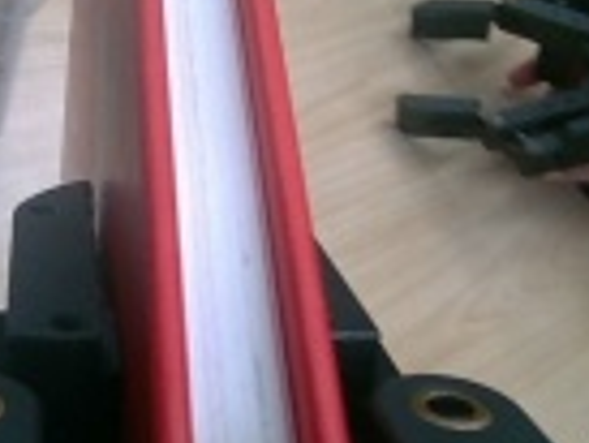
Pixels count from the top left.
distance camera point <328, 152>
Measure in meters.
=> 0.477 m
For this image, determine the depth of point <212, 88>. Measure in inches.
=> 3.5 in
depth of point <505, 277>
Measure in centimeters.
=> 52.0 cm
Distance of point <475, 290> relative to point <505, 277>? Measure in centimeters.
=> 2.4 cm
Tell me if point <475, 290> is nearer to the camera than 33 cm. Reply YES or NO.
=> NO
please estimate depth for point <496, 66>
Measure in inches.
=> 22.6 in
